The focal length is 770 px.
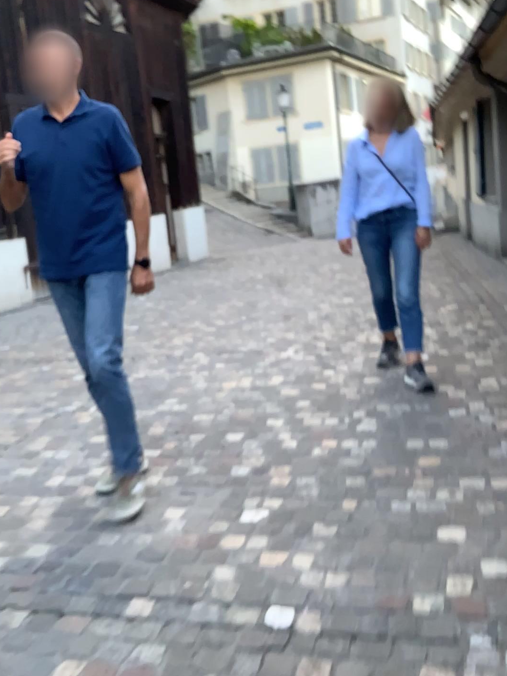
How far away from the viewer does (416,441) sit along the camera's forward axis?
3.41 metres

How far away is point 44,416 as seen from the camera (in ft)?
14.3

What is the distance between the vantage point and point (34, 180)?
118 inches

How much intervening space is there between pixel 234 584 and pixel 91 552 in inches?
22.7

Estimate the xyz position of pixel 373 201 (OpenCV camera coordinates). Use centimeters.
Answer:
(66, -75, 423)

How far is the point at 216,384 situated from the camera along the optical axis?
184 inches

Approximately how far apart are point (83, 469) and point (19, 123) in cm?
153

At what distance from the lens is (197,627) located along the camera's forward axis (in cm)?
220

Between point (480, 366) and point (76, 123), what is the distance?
2.68 metres

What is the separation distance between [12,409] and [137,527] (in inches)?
78.7

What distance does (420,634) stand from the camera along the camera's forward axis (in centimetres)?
209

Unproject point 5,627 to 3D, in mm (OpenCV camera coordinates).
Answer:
(-731, 850, 2292)

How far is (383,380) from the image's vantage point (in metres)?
4.39

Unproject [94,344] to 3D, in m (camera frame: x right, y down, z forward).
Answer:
(-0.64, 0.03, 3.11)

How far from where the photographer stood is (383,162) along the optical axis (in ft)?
13.8

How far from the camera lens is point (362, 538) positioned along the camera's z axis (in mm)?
2602

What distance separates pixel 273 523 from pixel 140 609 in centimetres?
63

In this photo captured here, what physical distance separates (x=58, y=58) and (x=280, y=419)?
79.2 inches
